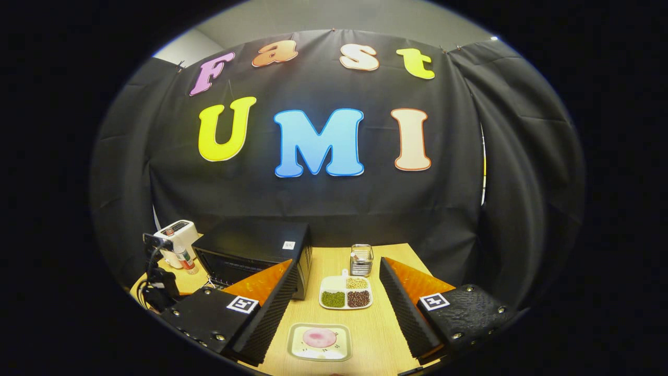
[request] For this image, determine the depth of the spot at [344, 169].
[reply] 618 millimetres
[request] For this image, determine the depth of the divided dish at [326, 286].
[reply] 439 millimetres
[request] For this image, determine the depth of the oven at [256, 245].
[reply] 390 millimetres
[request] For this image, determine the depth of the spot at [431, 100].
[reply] 549 millimetres
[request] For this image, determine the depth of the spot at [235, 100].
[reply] 528 millimetres
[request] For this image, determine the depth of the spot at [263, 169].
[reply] 610 millimetres
